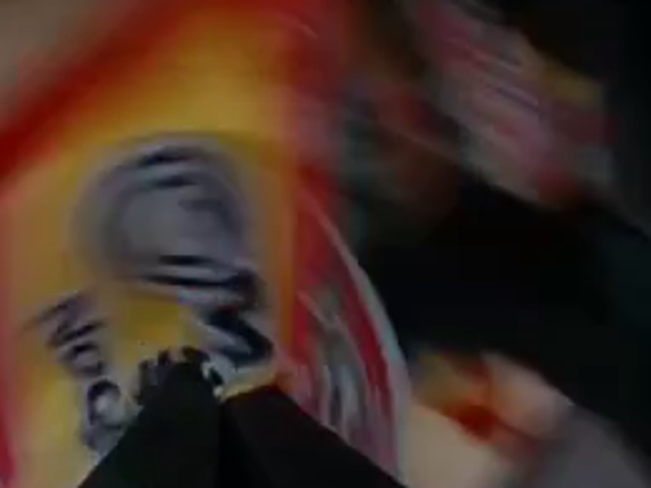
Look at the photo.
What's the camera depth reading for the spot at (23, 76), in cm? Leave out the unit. 23.9
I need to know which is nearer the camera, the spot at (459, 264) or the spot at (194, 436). spot at (194, 436)
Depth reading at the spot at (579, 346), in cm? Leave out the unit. 15.2
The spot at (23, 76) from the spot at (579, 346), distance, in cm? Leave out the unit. 17.5
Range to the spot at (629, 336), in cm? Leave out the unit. 15.2
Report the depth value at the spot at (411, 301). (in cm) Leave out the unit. 15.7
